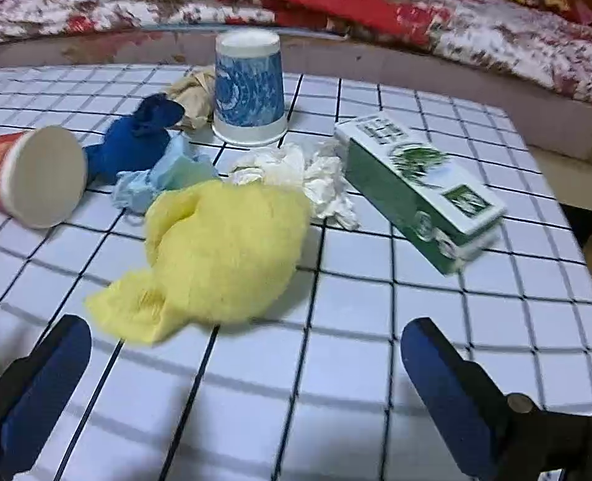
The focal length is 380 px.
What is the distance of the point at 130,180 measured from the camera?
0.230 metres

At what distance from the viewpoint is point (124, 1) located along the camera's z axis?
43.7 centimetres

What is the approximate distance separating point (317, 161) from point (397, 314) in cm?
10.5

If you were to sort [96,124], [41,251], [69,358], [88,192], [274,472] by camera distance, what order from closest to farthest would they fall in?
[69,358], [274,472], [41,251], [88,192], [96,124]

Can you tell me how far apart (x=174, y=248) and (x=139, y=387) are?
0.229 feet

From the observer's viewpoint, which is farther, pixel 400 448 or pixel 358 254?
pixel 358 254

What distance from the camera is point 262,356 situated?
0.590ft

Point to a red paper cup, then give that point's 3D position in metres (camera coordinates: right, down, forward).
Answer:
[27,178], at (-0.164, -0.036, 0.189)

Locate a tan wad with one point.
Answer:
[193,95]

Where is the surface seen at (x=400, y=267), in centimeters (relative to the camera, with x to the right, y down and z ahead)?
(6.4, 1.7, 22.5)

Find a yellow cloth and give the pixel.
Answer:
(215, 259)

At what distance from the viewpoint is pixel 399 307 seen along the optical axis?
20.5 centimetres

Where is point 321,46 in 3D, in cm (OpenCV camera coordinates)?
(3.9, -24.9, 44.8)

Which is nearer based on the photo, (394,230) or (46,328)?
(46,328)

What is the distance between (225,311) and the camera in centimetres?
16.8

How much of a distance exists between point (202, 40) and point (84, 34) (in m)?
0.199

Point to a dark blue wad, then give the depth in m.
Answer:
[134, 138], 0.241 m

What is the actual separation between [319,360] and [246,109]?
7.88 inches

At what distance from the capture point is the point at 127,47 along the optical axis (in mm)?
466

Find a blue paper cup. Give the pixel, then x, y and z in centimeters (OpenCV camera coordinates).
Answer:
(248,88), at (-3.5, -11.7, 27.6)

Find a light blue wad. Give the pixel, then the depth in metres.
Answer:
[160, 178], 0.224 metres

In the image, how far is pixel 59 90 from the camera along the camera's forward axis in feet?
1.234

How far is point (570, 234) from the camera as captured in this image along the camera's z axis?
0.255 m
